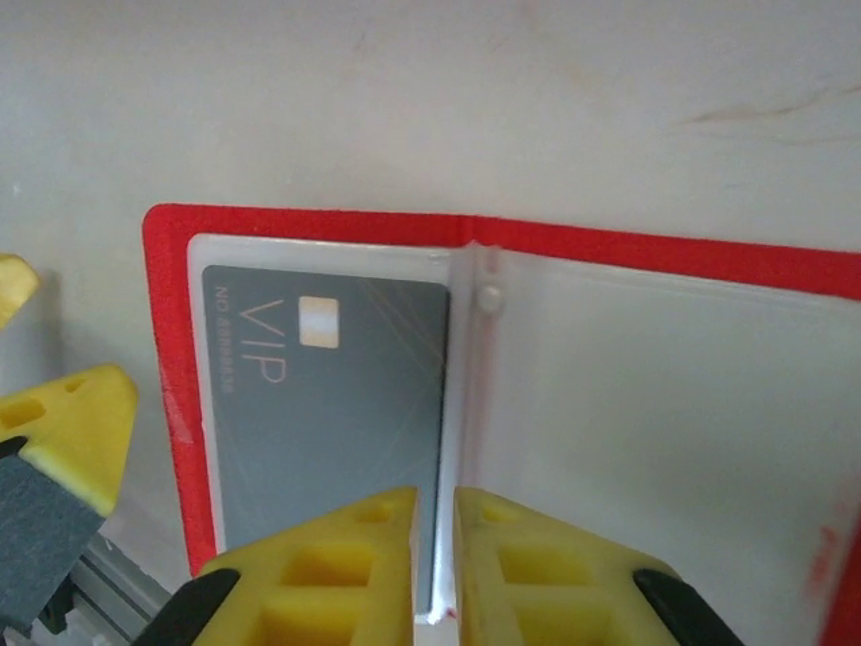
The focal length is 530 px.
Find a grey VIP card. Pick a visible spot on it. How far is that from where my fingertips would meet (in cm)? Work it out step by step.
Where the fingertips would meet: pixel (435, 512), depth ~ 9.4 cm
Grey VIP card: pixel (327, 364), depth ~ 11.3 cm
Ahead = object depth - fingertip depth = 11.3 - 9.4 = 1.9 cm
Right of the fingertips ~ -2.3 cm
Down from the fingertips ~ -2.5 cm
Total distance = sqrt(ahead**2 + right**2 + down**2) = sqrt(1.9**2 + (-2.3)**2 + (-2.5)**2) = 3.9 cm
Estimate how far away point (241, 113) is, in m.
0.145
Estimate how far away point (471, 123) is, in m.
0.110
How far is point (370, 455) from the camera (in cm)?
11.8
